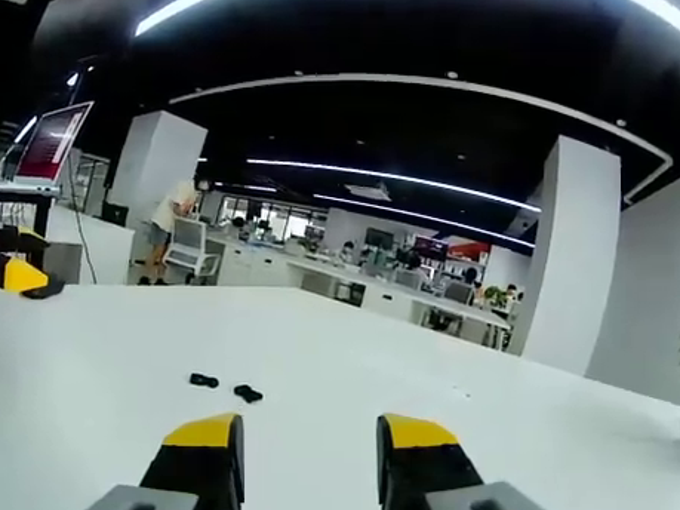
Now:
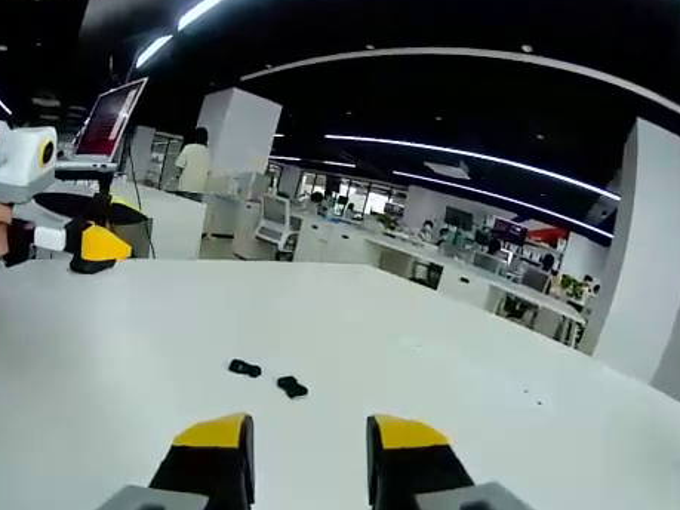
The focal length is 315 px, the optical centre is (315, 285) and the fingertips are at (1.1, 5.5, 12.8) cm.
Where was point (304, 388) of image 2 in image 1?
[259, 394]
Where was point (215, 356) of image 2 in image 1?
[174, 371]
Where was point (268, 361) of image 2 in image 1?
[223, 372]
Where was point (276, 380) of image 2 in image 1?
[232, 389]
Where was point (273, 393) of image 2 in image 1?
[232, 400]
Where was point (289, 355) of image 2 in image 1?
[240, 367]
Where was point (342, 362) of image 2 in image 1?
[289, 371]
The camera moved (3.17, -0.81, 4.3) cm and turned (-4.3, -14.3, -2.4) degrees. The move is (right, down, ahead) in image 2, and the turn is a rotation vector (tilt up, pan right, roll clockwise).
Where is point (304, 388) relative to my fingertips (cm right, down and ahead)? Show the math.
Same point in image 1: (259, 394)
Lens distortion: too large to triangulate
Estimated depth ≈ 30.1 cm
Right of the camera ≈ -1.1 cm
Down from the camera ≈ 10.2 cm
From the fingertips = (right, down, depth) - fingertips = (-1.1, 10.2, 30.1) - (1.1, 5.5, 12.8) = (-2.2, 4.7, 17.3) cm
Between the fingers? no
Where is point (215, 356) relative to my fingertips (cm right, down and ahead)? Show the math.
Same point in image 1: (174, 371)
Lens distortion: too large to triangulate
Estimated depth ≈ 32.8 cm
Right of the camera ≈ -11.0 cm
Down from the camera ≈ 7.8 cm
From the fingertips = (right, down, depth) - fingertips = (-11.0, 7.8, 32.8) - (1.1, 5.5, 12.8) = (-12.1, 2.3, 20.0) cm
Between the fingers? no
